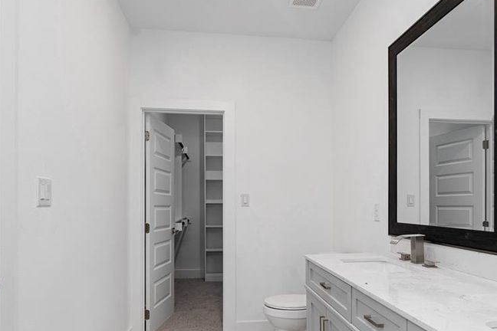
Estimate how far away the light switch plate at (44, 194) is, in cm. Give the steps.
Edges: (44, 177), (44, 207)
Physical size ≈ 12.9 cm
Size in pixels = 207 − 177 = 30 px
Focal length ≈ 360 px
Distance = focal length × physical size / size in pixels = 360 × 12.9 / 30 = 154.8 cm
